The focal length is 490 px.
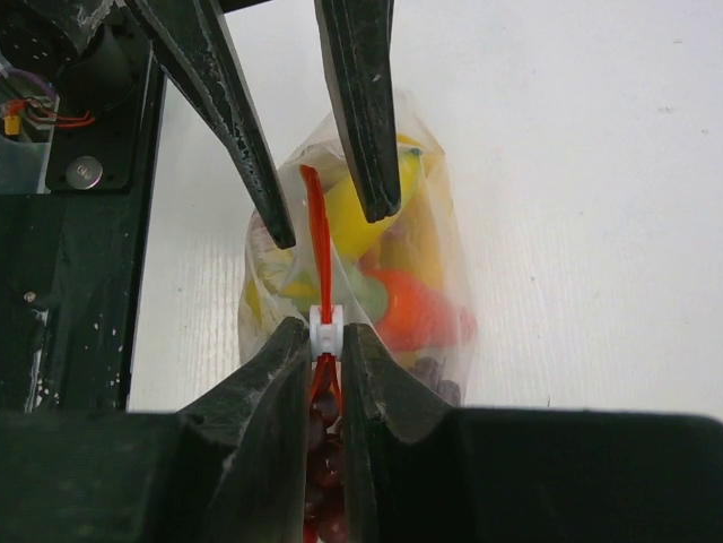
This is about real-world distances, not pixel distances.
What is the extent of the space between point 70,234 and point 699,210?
50.5cm

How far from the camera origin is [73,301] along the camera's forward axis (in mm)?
365

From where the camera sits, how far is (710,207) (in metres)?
0.401

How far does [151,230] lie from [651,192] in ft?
1.330

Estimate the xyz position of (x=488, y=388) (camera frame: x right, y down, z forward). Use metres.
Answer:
(0.091, 0.084, 0.357)

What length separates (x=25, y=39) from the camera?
304 mm

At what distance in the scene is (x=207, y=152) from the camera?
0.405 meters

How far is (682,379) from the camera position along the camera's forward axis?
36.2cm

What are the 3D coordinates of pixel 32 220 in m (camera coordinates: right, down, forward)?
(-0.269, -0.042, 0.381)

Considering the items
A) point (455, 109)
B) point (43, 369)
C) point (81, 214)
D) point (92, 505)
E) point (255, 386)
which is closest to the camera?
point (92, 505)

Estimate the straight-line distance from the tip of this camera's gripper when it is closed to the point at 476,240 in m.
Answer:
0.263

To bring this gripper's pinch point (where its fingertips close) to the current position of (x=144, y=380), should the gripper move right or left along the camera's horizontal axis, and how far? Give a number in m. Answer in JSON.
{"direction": "left", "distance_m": 0.150}

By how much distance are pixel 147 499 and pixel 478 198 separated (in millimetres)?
391

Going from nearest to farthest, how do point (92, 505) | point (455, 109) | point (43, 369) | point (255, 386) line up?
point (92, 505) → point (255, 386) → point (43, 369) → point (455, 109)

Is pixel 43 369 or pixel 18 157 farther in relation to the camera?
pixel 18 157

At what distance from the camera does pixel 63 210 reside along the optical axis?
0.384 metres

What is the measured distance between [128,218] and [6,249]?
100mm

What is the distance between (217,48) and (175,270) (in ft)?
0.995

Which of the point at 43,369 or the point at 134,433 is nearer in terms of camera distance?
the point at 134,433

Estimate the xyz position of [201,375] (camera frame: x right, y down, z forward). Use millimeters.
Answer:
(-118, 76, 354)

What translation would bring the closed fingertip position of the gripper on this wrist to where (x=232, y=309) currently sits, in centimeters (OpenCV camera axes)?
(-8.8, 1.1, 21.9)

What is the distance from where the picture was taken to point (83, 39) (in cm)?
31.4

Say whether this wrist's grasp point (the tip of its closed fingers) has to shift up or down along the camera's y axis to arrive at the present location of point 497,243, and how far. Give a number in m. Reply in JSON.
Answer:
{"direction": "up", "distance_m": 0.039}

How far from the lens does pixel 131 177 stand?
39.1 cm

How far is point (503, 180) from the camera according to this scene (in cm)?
40.4

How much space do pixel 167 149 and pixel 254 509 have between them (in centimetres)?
40.3
